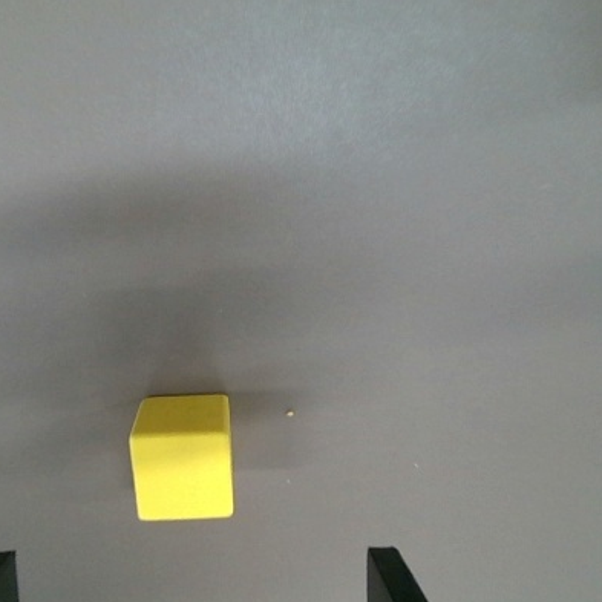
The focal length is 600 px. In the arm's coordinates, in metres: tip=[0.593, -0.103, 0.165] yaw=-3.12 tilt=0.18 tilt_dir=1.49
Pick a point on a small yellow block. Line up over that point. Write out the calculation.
Small yellow block: at (183, 432)
Going straight down, the gripper lands at: (215, 358)
Offset right in the picture ~ -0.014 m
Offset up in the picture ~ -0.023 m
Picture right, in the arm's axes = (cos(yaw), sin(yaw)) = (cos(-3.12), sin(-3.12)) = (-1.000, -0.022)
Picture up, in the arm's axes = (-sin(yaw), cos(yaw)) = (0.022, -1.000)
Move = offset right * picture right + offset up * picture up = -0.014 * (-1.000, -0.022) + (-0.023) * (0.022, -1.000) = (0.013, 0.023) m
Goal = tip + move = (0.593, -0.103) + (0.013, 0.023) = (0.606, -0.080) m
Length of the move = sqrt(0.013**2 + 0.023**2) = 0.026 m
Already lined up (within 0.02 m)? 0.026 >= 0.02, so no
